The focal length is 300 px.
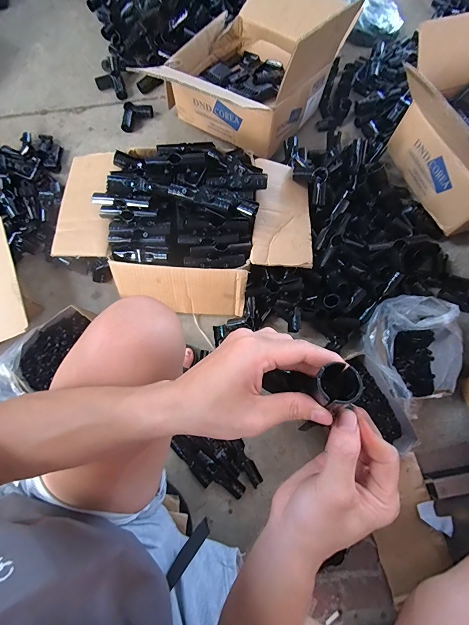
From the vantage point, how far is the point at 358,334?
2.397 feet

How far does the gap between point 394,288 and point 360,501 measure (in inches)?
21.33

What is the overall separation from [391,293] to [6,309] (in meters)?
0.84

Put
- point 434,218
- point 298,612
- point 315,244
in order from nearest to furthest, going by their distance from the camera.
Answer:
point 298,612, point 315,244, point 434,218

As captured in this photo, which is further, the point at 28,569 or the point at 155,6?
the point at 155,6

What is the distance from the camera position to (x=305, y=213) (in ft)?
2.32

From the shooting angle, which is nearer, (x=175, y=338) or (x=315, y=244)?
(x=175, y=338)

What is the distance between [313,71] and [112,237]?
2.024ft

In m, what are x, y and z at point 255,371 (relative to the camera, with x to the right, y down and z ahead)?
(0.015, 0.044, 0.226)

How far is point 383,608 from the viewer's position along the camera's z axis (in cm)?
60.6

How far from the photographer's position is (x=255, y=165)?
714 millimetres

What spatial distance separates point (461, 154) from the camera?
23.96 inches

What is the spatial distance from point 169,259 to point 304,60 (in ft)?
1.66

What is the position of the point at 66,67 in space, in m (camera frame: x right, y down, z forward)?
(-0.523, -0.763, 0.944)

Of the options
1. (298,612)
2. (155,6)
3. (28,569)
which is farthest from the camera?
(155,6)

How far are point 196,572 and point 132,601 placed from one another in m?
0.15

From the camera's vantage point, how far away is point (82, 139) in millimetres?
899

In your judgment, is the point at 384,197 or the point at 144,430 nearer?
the point at 144,430

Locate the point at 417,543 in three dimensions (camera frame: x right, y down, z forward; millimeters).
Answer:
(385, 486, 637)

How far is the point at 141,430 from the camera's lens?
0.25 metres

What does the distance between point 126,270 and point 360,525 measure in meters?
0.61

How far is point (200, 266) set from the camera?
2.147ft

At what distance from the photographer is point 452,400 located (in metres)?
0.72
